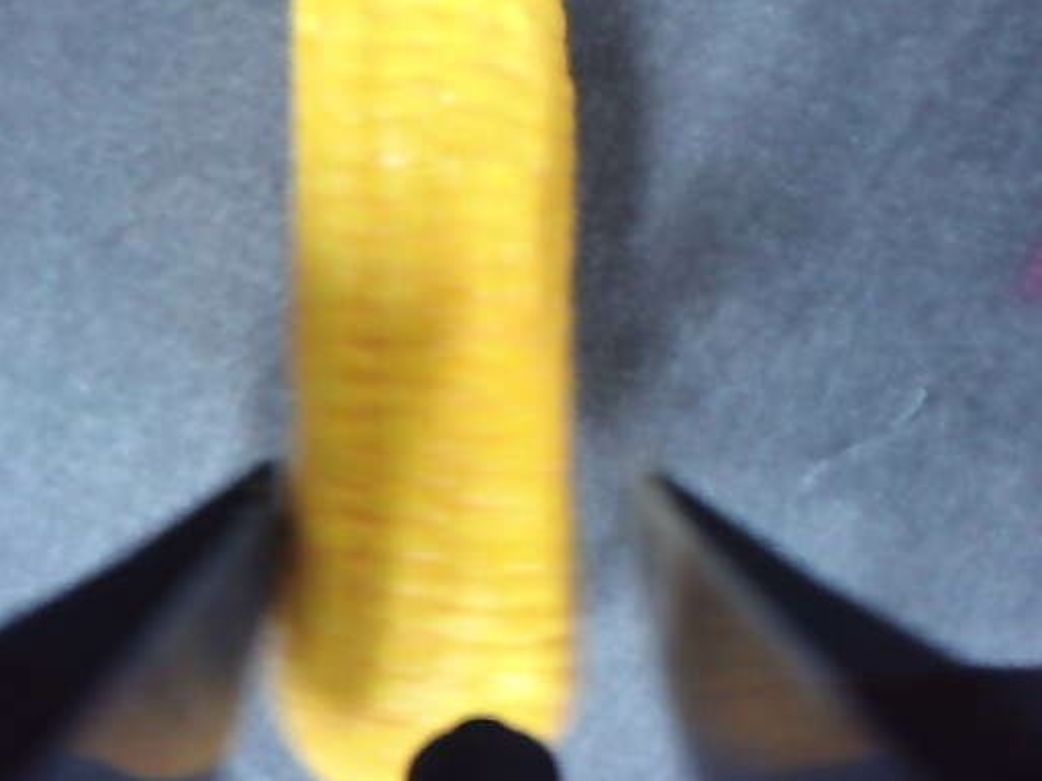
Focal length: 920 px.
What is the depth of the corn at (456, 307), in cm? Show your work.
Actual size ≈ 3.4 cm
Endpoints: (296, 305), (571, 310)
Apparent size = √((571 - 296)² + (310 - 305)²) = 275 px
Depth = focal length · actual size / apparent size = 920 · 3.4 / 275 = 11.4 cm
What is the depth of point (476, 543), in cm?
11.0
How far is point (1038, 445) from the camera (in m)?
0.141
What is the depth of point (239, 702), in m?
0.110
